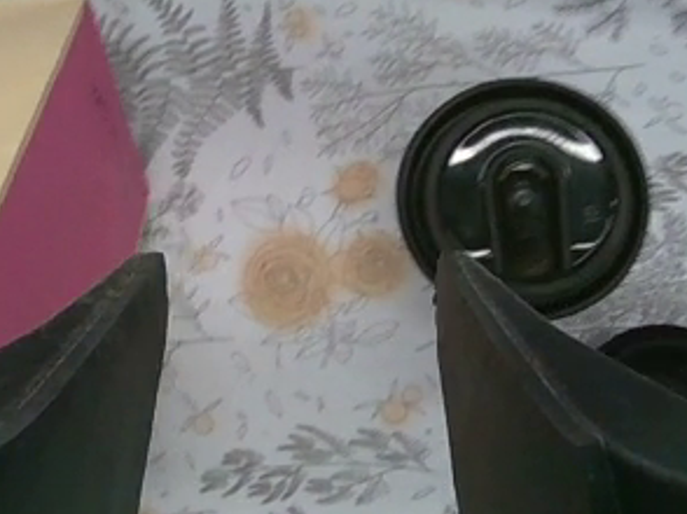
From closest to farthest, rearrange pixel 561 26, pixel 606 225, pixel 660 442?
pixel 660 442 → pixel 606 225 → pixel 561 26

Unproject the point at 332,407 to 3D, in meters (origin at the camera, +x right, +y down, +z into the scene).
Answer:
(-0.005, 0.069, 0.435)

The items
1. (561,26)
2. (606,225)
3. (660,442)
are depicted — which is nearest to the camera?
(660,442)

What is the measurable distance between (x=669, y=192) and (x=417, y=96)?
0.404ft

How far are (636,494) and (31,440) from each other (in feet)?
0.159

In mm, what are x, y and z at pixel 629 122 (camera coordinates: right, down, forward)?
(132, -62, 424)

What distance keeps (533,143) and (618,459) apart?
10.23 inches

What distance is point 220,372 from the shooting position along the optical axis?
0.437 meters

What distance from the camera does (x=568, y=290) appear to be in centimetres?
32.0

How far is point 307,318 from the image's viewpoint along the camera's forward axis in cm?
43.5

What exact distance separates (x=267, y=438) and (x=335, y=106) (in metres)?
0.158

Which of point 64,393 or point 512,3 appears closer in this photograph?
point 64,393

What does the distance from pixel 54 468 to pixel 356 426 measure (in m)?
0.355

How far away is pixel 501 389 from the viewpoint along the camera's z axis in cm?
10.1

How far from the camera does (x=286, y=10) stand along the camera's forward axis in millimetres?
431

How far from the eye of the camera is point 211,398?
0.438 meters

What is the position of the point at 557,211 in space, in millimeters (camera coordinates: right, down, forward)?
(74, -16, 321)

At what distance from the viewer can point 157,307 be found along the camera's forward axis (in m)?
0.138

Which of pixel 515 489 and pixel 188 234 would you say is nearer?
pixel 515 489

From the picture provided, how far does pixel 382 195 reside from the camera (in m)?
0.432

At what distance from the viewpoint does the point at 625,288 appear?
0.427 m

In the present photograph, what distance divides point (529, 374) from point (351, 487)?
1.157 ft

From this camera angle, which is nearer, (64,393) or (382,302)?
(64,393)
